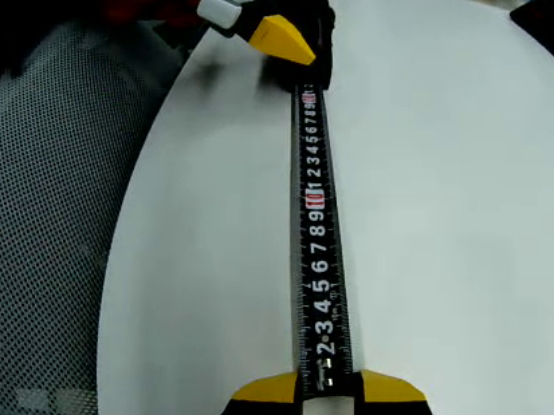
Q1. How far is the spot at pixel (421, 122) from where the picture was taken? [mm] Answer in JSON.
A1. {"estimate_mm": 188}

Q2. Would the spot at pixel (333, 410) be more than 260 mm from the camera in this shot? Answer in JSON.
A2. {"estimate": false}

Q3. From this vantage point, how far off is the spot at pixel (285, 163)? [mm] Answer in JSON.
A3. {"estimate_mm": 188}

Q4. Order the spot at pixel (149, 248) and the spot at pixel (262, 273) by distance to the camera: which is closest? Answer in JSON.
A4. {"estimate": "spot at pixel (262, 273)"}

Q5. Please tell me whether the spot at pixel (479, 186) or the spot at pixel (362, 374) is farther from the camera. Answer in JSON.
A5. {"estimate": "spot at pixel (479, 186)"}

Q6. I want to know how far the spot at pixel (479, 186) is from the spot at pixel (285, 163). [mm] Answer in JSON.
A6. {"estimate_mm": 132}

